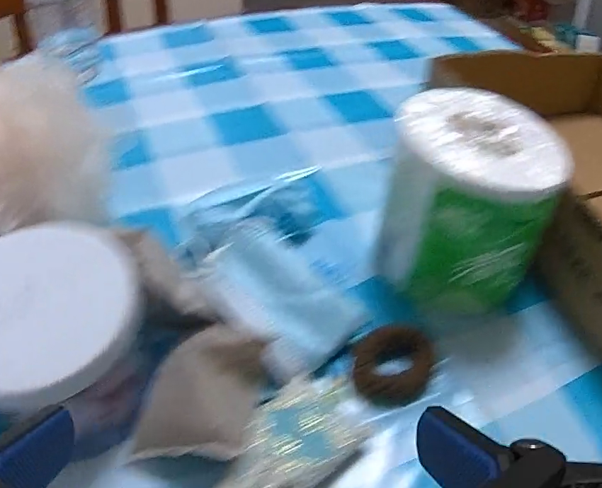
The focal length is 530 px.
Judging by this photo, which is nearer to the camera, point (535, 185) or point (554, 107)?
point (535, 185)

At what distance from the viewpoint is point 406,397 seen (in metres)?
0.257

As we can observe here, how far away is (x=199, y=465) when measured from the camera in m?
0.226

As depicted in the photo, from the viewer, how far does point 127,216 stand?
348 millimetres

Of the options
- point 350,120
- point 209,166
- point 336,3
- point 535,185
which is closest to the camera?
point 535,185

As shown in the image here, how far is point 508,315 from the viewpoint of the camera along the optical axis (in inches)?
11.97

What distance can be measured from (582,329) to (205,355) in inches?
9.13

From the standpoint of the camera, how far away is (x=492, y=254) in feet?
0.862

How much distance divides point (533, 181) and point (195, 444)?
199 mm

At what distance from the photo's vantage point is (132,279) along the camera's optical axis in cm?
22.1

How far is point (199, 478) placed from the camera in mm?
222

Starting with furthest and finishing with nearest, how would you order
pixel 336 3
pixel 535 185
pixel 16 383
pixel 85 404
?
pixel 336 3
pixel 535 185
pixel 85 404
pixel 16 383

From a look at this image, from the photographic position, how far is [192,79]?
50.0 centimetres

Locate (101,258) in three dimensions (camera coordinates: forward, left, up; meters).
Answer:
(0.225, 0.089, -0.006)

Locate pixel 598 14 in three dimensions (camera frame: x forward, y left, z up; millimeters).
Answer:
(1867, -1304, 1006)

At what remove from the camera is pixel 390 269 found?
12.02 inches

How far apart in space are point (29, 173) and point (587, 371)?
332mm

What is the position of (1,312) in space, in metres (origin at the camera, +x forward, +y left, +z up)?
(0.198, 0.127, -0.028)

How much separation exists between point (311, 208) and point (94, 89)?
0.951ft

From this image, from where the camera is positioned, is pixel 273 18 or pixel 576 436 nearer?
pixel 576 436

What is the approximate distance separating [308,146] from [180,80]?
6.57 inches

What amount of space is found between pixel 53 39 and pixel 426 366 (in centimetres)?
44.8

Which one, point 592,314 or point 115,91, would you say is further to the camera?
point 115,91
